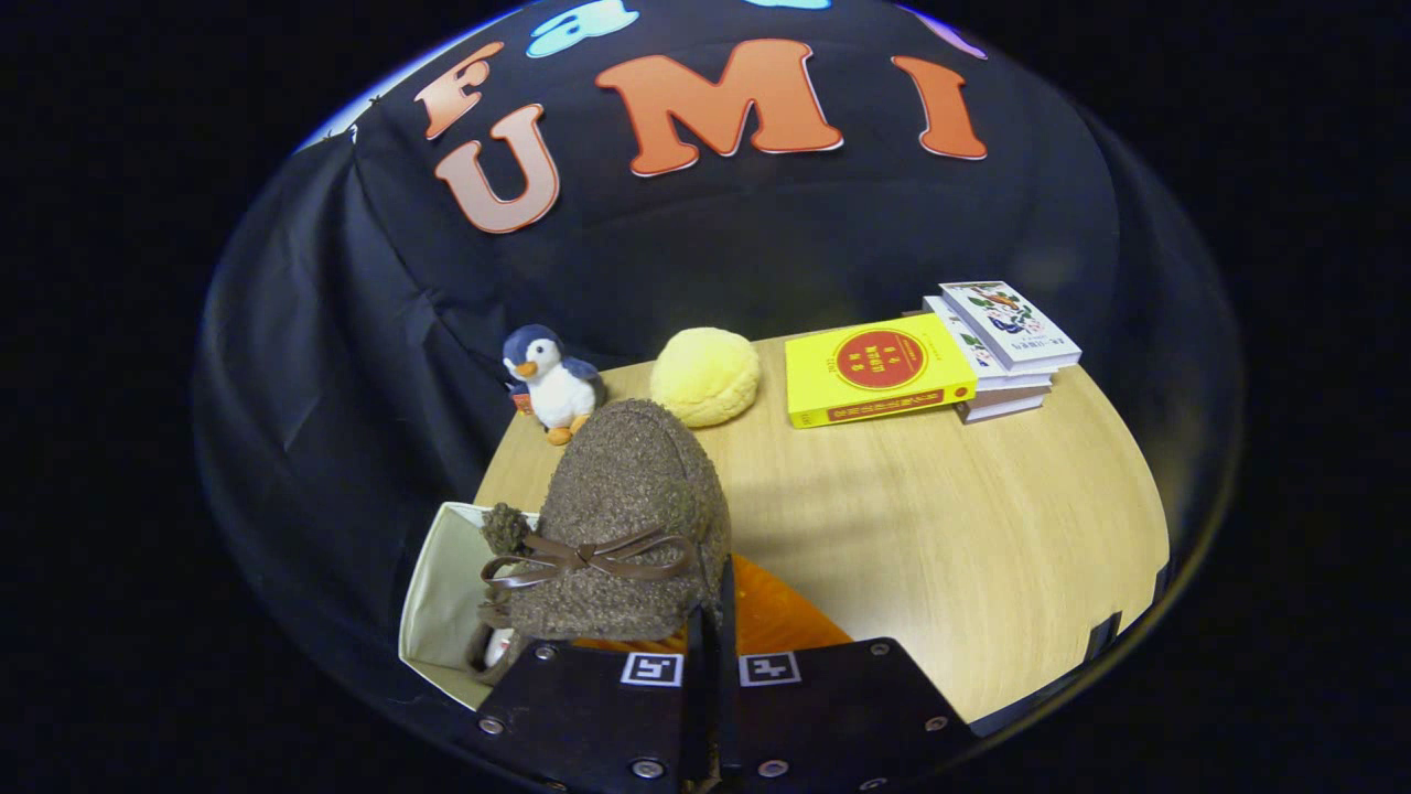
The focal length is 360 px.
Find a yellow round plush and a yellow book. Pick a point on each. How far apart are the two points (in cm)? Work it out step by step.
Yellow round plush: pixel (706, 374), depth ≈ 48.4 cm
Yellow book: pixel (878, 371), depth ≈ 46.3 cm
Offset across the image ≈ 23.7 cm
Depth offset = 48.4 - 46.3 = 2.1 cm
Straight-line distance = √(offset across the image² + depth offset²) = √(23.7² + 2.1²) = 23.8 cm
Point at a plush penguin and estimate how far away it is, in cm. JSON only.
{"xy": [551, 381], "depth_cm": 55.8}
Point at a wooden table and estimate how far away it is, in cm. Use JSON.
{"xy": [970, 530], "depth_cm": 31.4}
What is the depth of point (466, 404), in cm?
83.9
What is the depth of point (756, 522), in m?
0.412
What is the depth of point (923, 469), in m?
0.392
